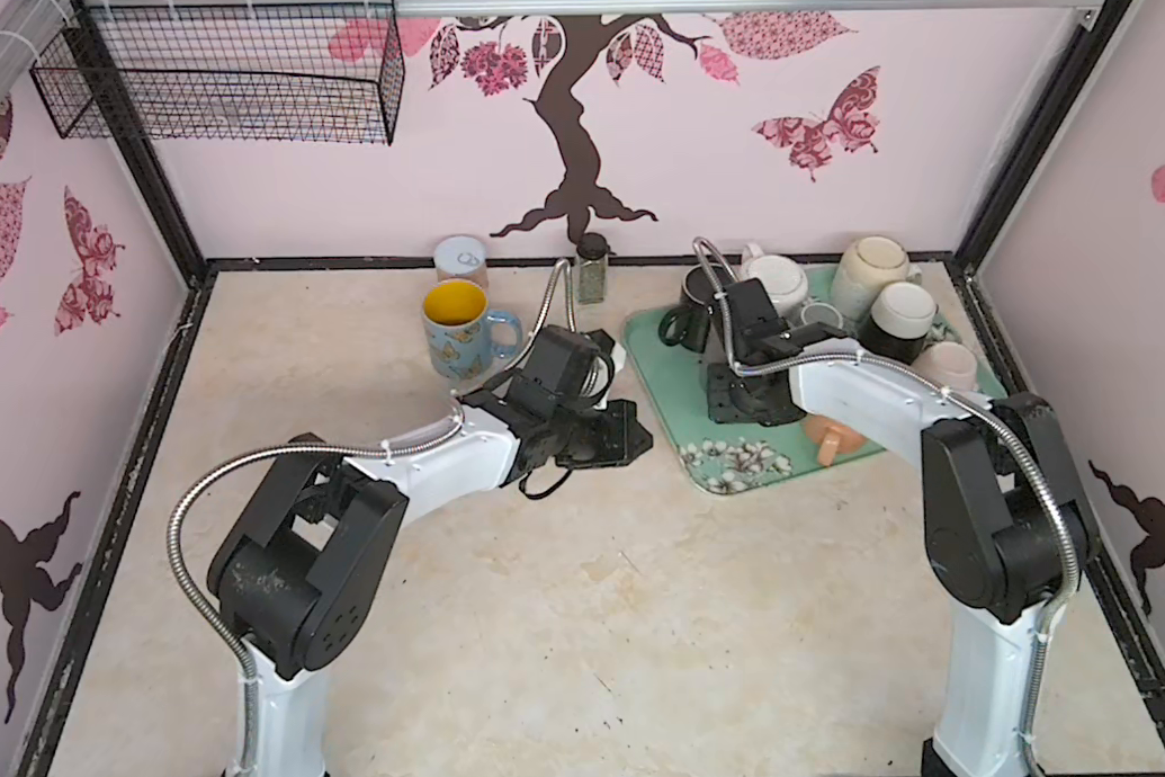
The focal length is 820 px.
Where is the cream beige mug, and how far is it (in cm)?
(869, 262), 110.6 cm
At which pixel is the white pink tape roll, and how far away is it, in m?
(458, 257), 1.159 m
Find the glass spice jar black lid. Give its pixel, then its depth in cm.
(592, 249), 112.9 cm
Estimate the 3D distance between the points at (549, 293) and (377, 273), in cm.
52.9
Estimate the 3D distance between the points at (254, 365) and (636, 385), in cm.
51.7
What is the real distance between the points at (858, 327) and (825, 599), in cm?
39.2
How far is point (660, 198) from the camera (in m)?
1.22
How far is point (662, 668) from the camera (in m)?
0.86
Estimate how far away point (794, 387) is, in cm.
72.7
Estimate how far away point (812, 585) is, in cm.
92.2
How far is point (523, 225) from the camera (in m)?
1.23
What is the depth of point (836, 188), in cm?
120.1
